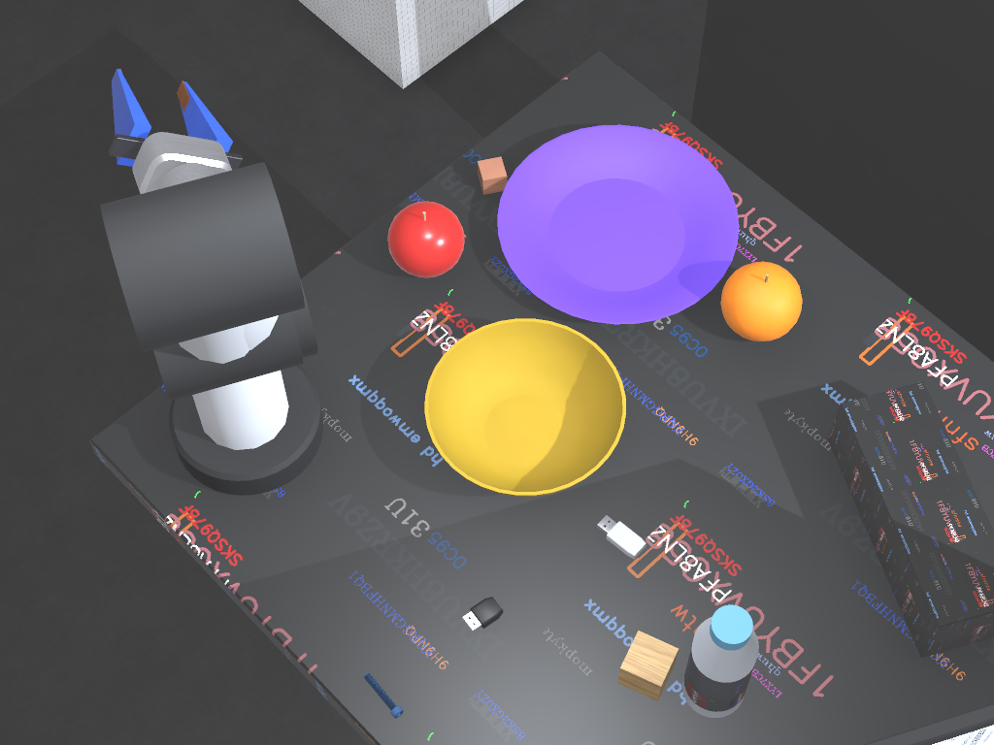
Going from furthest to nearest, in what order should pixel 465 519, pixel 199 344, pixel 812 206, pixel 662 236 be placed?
pixel 812 206 > pixel 662 236 > pixel 465 519 > pixel 199 344

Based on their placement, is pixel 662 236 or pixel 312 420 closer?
pixel 312 420

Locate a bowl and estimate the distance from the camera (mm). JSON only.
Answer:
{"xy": [525, 406], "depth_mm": 1508}

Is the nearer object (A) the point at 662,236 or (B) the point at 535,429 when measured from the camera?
(B) the point at 535,429

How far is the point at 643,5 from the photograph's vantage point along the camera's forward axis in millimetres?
2615

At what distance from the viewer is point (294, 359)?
1338 millimetres

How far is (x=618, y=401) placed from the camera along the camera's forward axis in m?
1.467

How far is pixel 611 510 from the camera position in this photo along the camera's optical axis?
146.4 centimetres

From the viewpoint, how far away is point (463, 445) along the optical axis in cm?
148.1

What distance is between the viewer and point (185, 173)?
1414mm

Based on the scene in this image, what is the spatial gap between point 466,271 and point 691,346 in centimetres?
21.2

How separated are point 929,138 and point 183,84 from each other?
706 millimetres

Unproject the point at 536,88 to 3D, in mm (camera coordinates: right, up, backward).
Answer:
(56, 407, -2539)

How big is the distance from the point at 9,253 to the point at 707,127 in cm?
99.5

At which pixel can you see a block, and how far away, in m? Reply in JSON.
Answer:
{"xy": [491, 175], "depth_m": 1.606}

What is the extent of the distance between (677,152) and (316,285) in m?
0.350

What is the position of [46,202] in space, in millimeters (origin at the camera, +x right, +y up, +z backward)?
(-623, 235, -2447)

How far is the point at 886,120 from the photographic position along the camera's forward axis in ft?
5.688

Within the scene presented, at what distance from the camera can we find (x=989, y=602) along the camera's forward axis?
135.1cm
